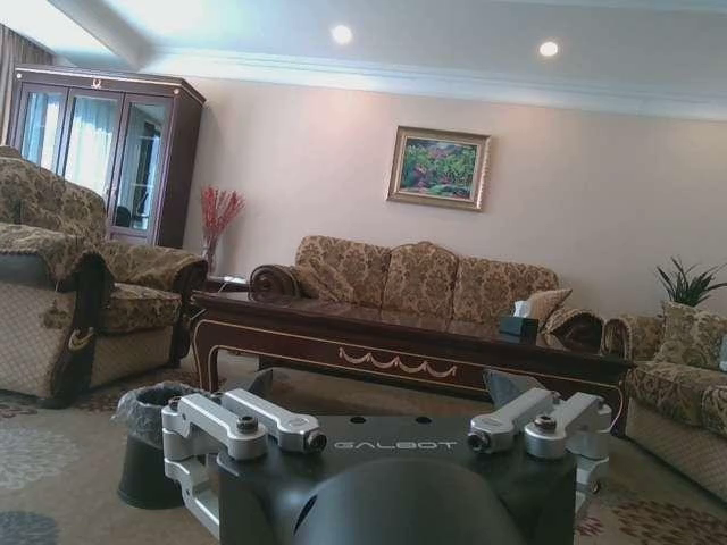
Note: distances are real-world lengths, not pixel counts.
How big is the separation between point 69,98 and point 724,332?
192.41 inches

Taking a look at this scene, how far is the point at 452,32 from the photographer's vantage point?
3206 millimetres

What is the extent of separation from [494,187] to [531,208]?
1.117ft

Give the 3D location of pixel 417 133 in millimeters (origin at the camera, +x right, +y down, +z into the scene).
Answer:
(504, -1215, 3786)

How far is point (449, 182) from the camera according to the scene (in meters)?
3.748

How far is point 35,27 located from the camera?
360.6cm

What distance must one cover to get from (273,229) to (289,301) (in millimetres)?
1973

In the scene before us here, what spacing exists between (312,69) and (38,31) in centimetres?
229.0

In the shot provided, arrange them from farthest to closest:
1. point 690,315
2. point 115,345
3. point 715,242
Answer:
point 715,242
point 690,315
point 115,345

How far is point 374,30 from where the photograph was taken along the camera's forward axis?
331.5 centimetres

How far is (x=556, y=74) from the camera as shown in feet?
11.661

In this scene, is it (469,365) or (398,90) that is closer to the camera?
(469,365)

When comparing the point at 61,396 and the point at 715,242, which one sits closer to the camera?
the point at 61,396

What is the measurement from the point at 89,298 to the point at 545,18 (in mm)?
3125

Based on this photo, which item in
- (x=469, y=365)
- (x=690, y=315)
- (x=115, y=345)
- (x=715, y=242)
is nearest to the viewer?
(x=469, y=365)

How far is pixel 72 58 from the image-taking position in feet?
13.398

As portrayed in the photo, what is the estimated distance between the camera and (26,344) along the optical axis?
5.476 feet

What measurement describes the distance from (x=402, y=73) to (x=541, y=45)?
1124mm

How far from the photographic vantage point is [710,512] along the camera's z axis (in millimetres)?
1599

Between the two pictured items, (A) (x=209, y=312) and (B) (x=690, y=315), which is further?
(B) (x=690, y=315)

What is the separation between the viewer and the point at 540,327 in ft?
9.314

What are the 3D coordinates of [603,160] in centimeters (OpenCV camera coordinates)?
(200.2, -94.0, 359.8)

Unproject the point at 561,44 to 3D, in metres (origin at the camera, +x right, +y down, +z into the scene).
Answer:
(1.459, -1.659, 3.158)
